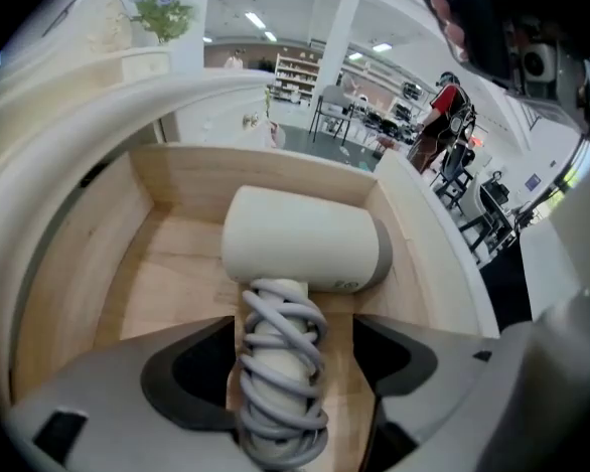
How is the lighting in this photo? Bright, with ceiling lights on
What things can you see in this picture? A hair dryer with a coiled grey cord in a wooden drawer, gripper jaws, a green plant, chairs, shelves and a person in a red top.
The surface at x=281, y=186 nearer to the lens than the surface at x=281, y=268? nope
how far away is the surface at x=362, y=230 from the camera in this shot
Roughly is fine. It's roughly 0.10 meters from the lens.
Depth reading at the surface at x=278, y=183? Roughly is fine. The surface at x=278, y=183 sits about 0.14 meters away.
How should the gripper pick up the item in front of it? Close the jaws around the cord-wrapped handle and lift it straight up, clear of the wooden sides.
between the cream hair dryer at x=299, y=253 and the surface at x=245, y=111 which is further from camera I'd go with the surface at x=245, y=111.
